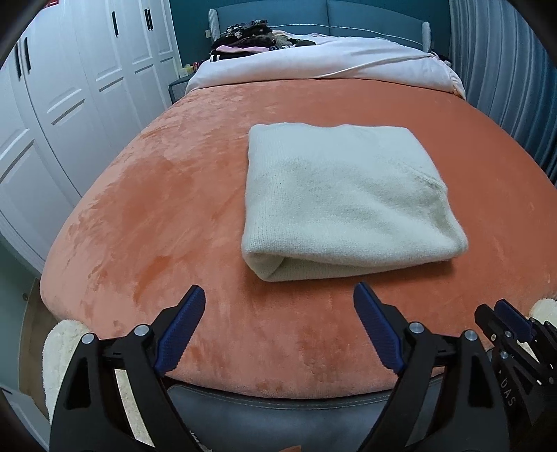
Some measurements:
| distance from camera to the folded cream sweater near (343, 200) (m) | 0.193 |
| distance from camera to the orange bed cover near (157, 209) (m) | 0.281 |
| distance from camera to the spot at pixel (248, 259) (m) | 0.171 |
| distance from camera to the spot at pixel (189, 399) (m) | 0.143 |
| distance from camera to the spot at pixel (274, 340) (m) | 0.165 |
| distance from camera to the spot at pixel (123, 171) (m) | 0.375 |
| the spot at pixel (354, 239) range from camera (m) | 0.174 |
